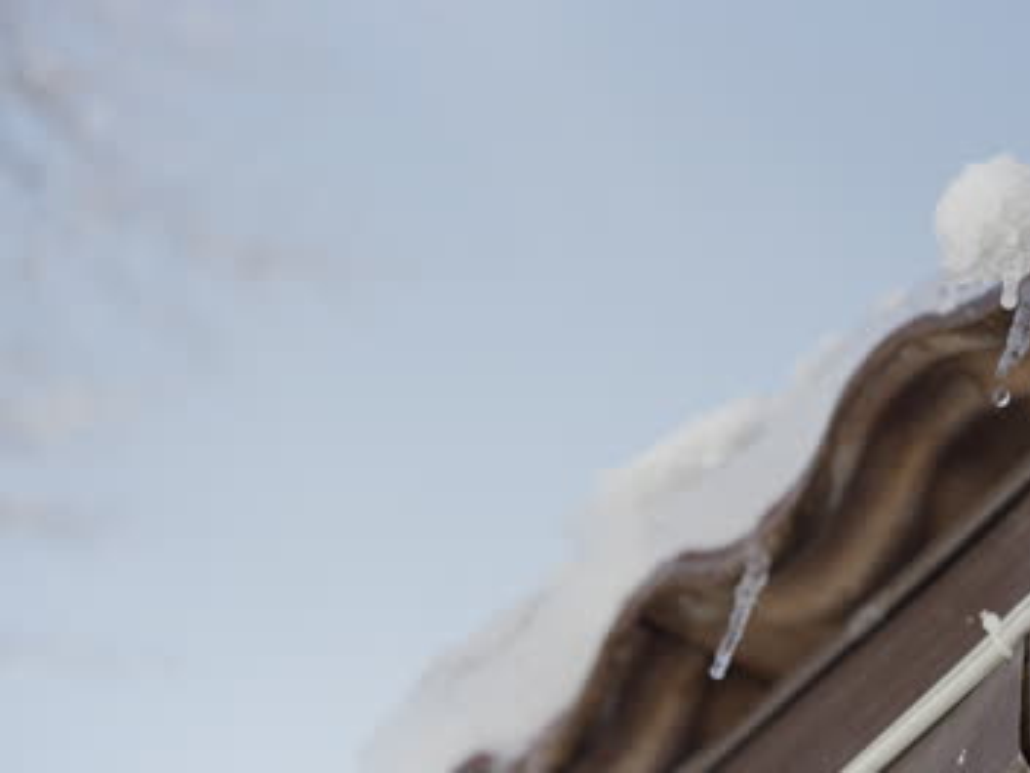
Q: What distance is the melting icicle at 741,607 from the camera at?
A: 1.157 meters
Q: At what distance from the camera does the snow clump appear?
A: 1.092 meters
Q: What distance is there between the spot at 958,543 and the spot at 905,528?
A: 0.030 meters
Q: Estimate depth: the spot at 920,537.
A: 1.171 meters
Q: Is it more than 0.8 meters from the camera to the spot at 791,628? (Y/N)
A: Y
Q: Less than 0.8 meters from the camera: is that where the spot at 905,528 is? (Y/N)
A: N
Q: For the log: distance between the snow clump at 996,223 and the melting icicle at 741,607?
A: 0.226 meters
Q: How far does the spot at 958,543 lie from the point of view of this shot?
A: 1.148 meters
